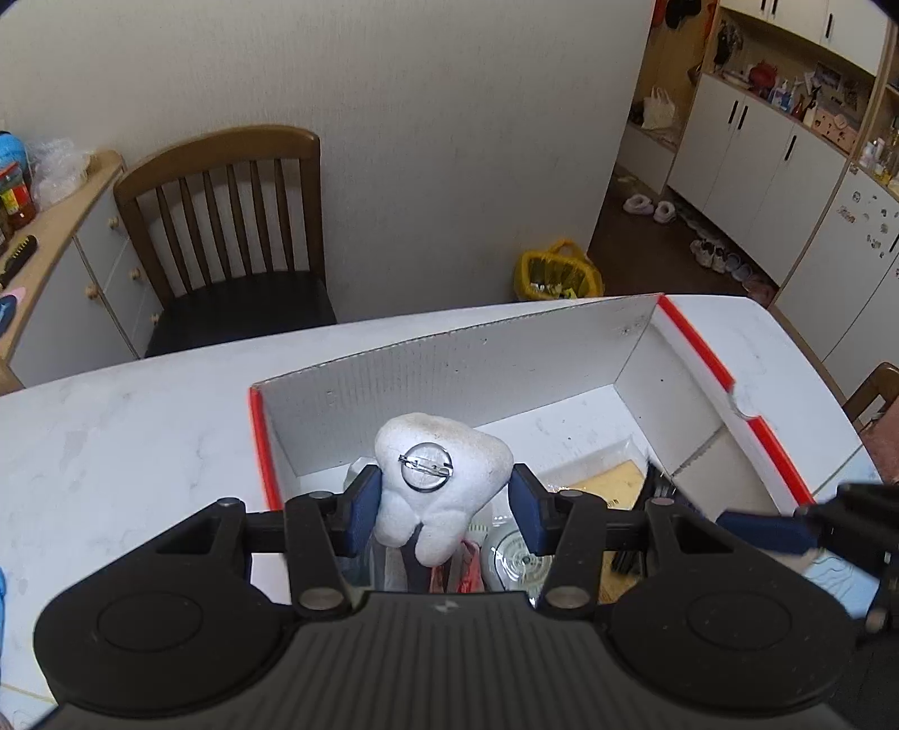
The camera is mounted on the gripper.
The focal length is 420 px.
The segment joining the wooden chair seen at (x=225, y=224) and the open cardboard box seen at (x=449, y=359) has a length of 83.5 cm.
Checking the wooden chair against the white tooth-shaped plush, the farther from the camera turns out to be the wooden chair.
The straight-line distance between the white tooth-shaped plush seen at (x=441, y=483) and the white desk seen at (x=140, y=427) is 30.0 cm.
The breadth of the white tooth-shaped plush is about 4.0 cm.
